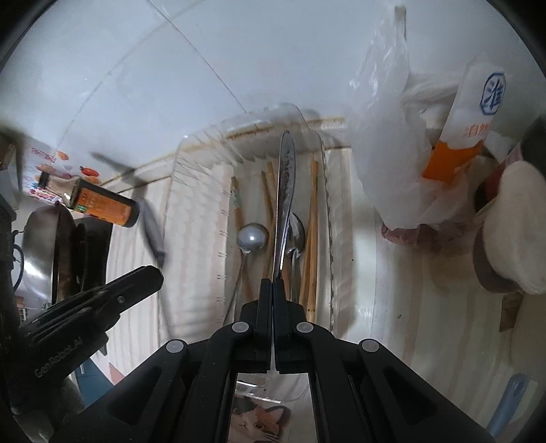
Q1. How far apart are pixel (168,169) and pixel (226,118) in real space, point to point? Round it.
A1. 7 inches

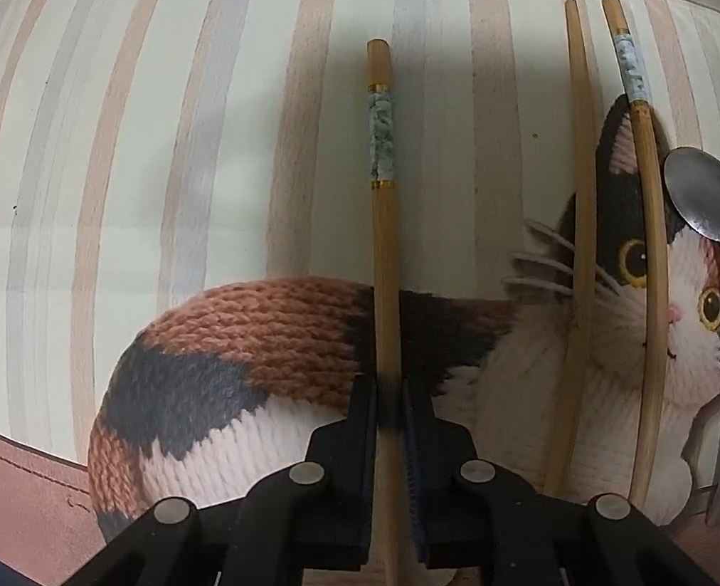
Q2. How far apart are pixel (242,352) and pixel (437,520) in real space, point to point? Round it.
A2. 3 inches

